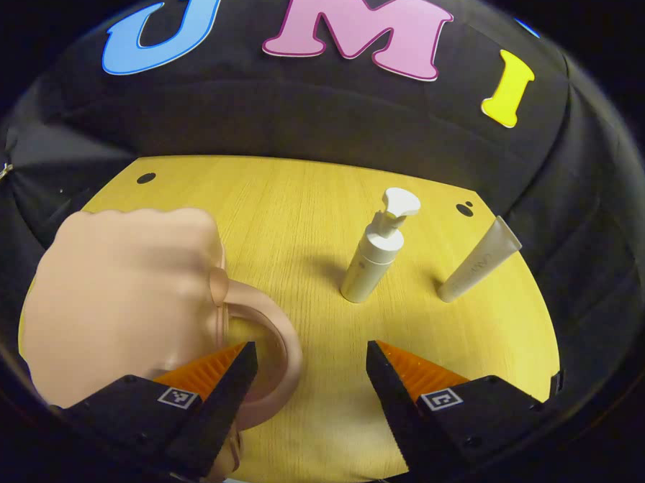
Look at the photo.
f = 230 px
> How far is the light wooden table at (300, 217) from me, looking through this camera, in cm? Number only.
42.4
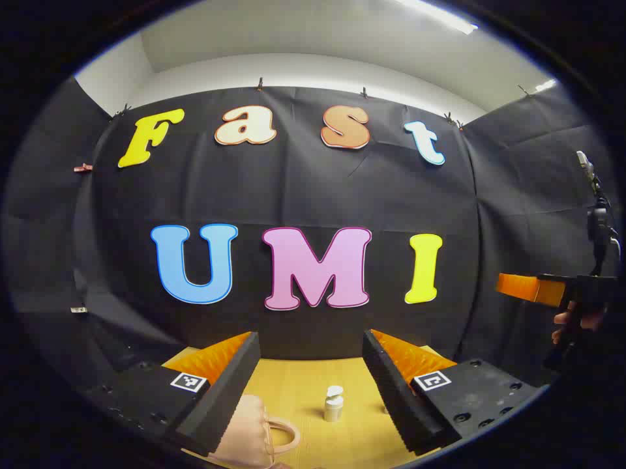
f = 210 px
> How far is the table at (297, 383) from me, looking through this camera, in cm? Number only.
55.7
